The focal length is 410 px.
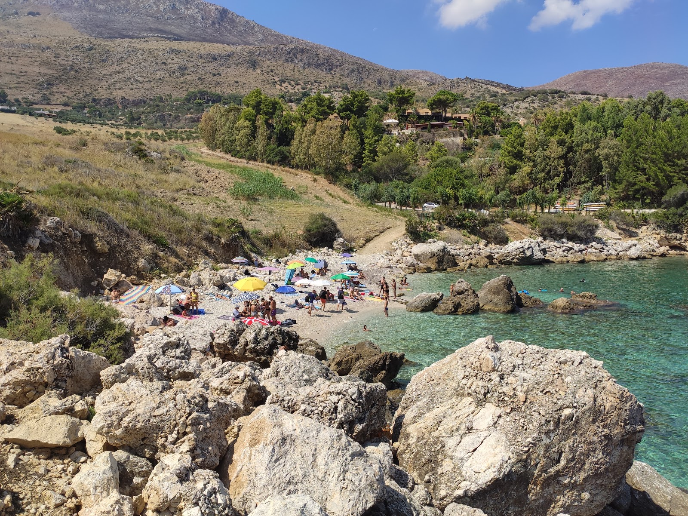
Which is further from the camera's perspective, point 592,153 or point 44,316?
point 592,153

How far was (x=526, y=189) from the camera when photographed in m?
52.9

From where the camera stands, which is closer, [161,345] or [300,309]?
[161,345]

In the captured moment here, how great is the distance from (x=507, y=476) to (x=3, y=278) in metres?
10.4

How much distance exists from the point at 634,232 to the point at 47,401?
49.6 m

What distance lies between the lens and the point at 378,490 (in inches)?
165

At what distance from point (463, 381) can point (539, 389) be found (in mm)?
1120

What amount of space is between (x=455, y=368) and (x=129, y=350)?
708 centimetres

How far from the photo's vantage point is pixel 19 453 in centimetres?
409

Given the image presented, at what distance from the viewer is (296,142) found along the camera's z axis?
181 ft

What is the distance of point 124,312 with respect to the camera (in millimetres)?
14969

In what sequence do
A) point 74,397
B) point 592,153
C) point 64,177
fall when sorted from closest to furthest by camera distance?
point 74,397 → point 64,177 → point 592,153

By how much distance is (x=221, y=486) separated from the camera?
3.89 meters

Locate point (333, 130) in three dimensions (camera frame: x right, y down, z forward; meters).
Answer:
(-1.36, -16.40, 53.56)

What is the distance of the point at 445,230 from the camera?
38250 mm

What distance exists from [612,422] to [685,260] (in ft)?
124

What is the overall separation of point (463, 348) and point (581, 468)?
2328 millimetres

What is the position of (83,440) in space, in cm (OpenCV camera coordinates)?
(-284, 199, 453)

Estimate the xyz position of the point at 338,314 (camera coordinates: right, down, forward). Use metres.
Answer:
(-0.27, 2.67, 19.62)

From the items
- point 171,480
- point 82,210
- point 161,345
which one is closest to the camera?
point 171,480

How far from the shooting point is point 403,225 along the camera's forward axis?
3844 cm

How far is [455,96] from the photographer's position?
7600 centimetres

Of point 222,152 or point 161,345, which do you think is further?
point 222,152
